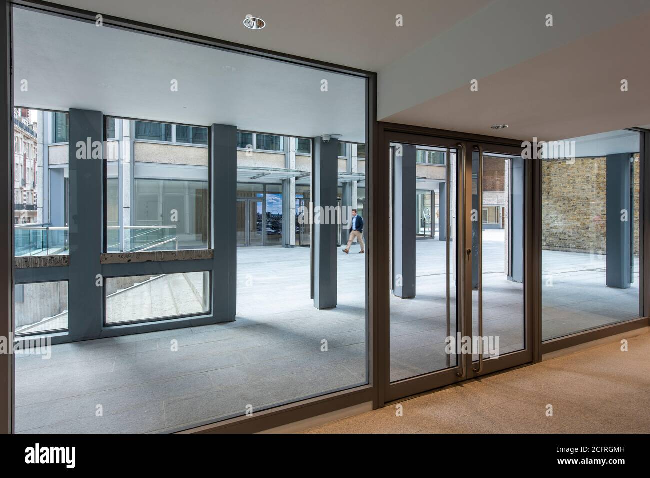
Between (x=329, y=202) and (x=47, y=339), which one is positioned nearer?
(x=47, y=339)

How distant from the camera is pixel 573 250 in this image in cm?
524

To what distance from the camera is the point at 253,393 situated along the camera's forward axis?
3078mm

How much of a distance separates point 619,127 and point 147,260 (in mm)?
4594

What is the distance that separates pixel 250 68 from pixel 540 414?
3.71 m

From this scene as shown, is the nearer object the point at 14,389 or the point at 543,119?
the point at 14,389

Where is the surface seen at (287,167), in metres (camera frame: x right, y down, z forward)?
(-0.34, -0.65, 3.55)

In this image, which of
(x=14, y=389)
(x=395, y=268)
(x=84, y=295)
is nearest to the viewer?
(x=14, y=389)

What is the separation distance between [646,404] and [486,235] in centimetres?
199

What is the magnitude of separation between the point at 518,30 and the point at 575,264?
164 inches

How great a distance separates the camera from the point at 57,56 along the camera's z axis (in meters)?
2.90

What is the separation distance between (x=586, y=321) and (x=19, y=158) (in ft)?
20.2

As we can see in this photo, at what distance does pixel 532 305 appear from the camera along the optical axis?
14.2ft

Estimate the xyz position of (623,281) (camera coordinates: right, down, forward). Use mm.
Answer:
(4314, 614, 5605)

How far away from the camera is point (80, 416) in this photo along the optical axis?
2.74 metres

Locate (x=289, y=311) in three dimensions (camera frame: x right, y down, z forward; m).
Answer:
(-0.32, 0.67, 3.54)

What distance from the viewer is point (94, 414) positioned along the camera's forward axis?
110 inches

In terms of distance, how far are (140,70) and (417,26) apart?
87.8 inches

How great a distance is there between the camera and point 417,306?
4012 millimetres

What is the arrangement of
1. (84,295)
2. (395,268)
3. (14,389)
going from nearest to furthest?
(14,389) < (84,295) < (395,268)

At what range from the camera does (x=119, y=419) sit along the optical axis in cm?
278

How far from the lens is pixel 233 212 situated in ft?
11.0
